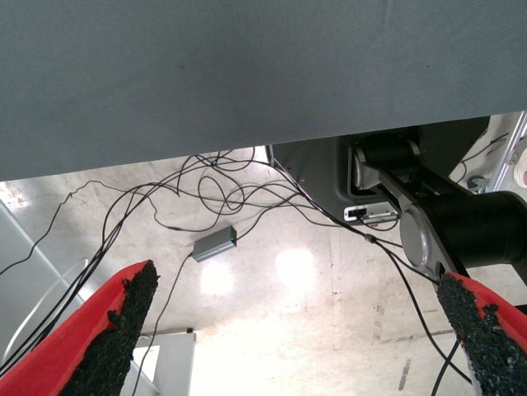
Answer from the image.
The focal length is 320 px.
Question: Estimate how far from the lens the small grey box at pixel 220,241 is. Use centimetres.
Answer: About 138.2 centimetres from the camera.

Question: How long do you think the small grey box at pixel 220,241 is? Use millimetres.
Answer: Estimated 211 millimetres.

